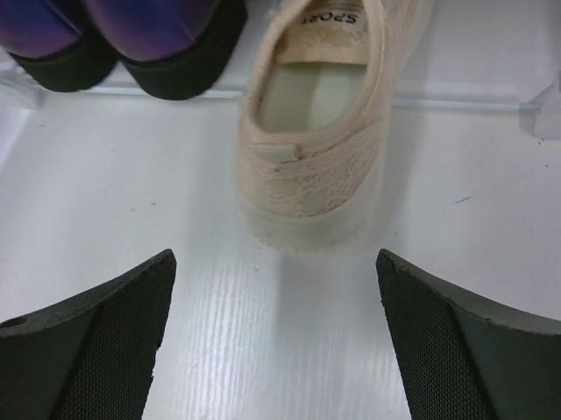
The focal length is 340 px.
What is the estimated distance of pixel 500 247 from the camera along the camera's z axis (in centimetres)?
20.6

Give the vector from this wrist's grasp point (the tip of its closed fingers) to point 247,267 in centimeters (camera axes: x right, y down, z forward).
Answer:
(-1.9, 1.7, 8.2)

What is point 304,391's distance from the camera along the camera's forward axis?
209 millimetres

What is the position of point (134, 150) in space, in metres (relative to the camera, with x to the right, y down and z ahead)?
(-0.113, -0.047, 0.266)

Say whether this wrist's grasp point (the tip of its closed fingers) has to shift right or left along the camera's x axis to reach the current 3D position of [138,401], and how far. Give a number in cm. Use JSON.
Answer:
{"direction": "left", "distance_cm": 4.4}

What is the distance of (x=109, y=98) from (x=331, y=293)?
235 millimetres

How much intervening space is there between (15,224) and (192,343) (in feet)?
0.582

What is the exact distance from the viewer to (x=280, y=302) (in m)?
0.223

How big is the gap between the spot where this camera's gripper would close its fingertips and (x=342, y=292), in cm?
8.6

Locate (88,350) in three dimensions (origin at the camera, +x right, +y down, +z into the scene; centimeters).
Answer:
(-4.6, 3.4, 8.2)

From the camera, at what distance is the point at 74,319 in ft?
0.258

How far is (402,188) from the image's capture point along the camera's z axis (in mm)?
223

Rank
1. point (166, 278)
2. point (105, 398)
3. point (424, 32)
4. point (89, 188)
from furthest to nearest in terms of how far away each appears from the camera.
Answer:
point (89, 188) → point (424, 32) → point (166, 278) → point (105, 398)

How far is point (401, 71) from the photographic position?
224 millimetres

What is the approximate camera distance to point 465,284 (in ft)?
0.674

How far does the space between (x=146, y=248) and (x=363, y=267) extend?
152 millimetres

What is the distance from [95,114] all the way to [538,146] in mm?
324

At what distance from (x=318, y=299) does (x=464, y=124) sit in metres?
0.150

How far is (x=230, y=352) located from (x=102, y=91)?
8.63 inches

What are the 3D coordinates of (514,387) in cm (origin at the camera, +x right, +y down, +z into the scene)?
(4.4, 3.3, 6.4)

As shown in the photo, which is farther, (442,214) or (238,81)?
(238,81)

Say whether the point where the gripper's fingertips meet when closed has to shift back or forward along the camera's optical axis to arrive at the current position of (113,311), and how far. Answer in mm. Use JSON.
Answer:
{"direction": "back", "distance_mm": 55}

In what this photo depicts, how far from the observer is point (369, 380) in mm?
204

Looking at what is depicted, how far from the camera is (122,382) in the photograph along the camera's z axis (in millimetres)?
99

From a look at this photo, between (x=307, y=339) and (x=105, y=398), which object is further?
(x=307, y=339)

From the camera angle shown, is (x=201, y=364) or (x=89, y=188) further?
(x=89, y=188)

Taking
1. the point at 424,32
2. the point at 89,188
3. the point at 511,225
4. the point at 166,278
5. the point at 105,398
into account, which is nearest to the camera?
the point at 105,398
